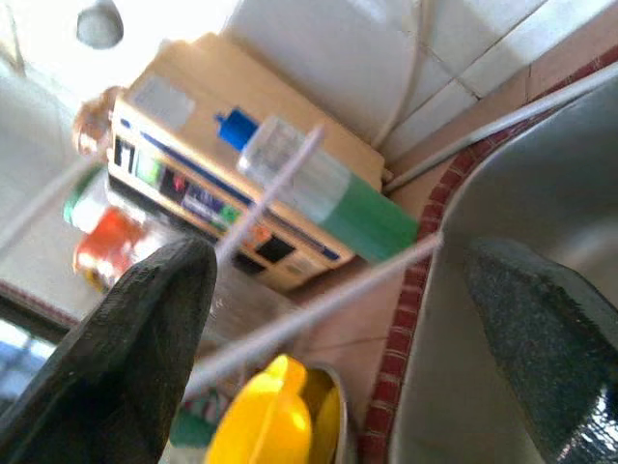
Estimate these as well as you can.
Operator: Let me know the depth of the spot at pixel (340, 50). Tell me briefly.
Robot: Maybe 16.6 in.
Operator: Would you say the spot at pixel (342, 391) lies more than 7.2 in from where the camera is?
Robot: Yes.
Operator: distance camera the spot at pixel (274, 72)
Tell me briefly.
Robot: 18.8 in.
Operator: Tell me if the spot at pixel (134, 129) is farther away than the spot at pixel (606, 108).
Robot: Yes.
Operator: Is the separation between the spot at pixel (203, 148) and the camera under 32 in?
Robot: Yes.
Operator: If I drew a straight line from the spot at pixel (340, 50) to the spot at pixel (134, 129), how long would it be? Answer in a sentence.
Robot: It's about 9.1 in.
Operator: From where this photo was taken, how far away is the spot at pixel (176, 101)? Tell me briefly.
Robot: Roughly 14.0 in.
